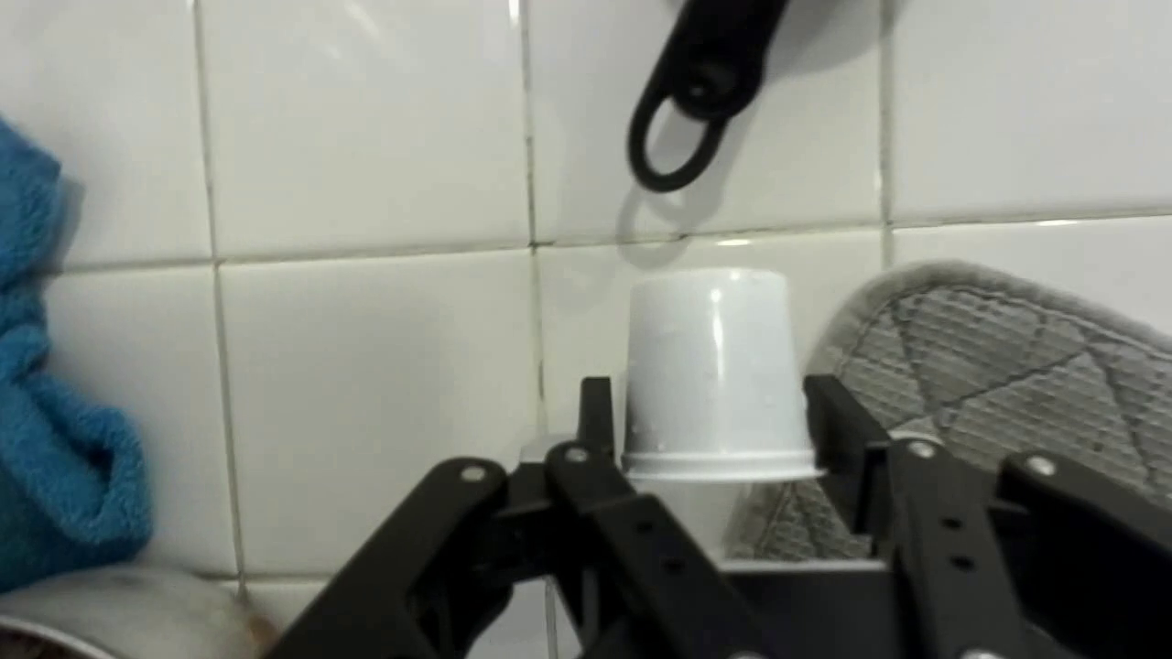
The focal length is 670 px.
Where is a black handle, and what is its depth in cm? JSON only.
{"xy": [710, 78], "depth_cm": 16.7}
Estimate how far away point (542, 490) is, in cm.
12.2
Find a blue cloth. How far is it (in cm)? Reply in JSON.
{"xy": [63, 438], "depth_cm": 22.3}
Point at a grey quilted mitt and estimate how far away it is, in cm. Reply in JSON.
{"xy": [1000, 367], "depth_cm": 20.0}
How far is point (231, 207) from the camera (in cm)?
23.2
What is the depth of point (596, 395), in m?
0.152
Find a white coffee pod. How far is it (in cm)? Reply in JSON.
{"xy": [718, 376], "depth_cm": 15.9}
